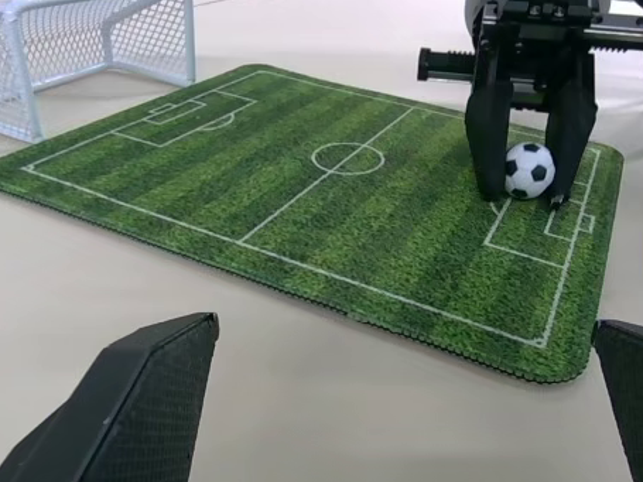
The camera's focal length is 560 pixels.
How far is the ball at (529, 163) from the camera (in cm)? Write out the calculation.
Actual size ~ 2.2 cm
Edges: (529, 143), (529, 198)
Size in the image = 198 - 143 = 55 px
Depth = focal length * actual size / size in the image = 560 * 2.2 / 55 = 22.4 cm
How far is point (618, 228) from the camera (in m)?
0.223
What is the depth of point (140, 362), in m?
0.075
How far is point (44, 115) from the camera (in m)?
0.269
